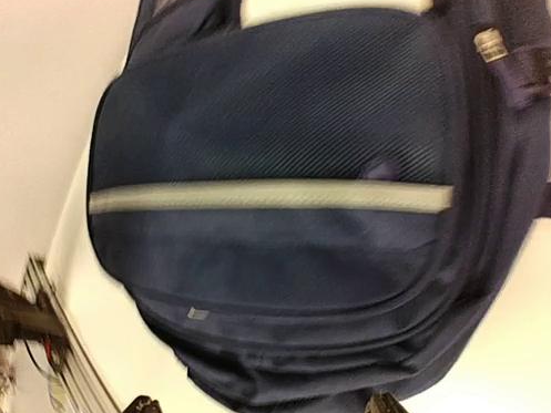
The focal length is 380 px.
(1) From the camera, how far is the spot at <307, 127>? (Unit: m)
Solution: 0.174 m.
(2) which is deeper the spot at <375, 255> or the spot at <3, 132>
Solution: The spot at <3, 132>.
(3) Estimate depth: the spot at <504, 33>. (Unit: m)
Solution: 0.169 m.
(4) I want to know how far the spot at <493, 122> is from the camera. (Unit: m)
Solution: 0.169 m.
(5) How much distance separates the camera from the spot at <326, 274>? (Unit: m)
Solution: 0.170 m.
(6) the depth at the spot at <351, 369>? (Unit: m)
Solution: 0.196 m.
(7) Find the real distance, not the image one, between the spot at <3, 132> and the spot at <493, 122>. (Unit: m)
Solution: 0.762 m.
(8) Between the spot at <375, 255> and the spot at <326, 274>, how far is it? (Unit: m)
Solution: 0.024 m.
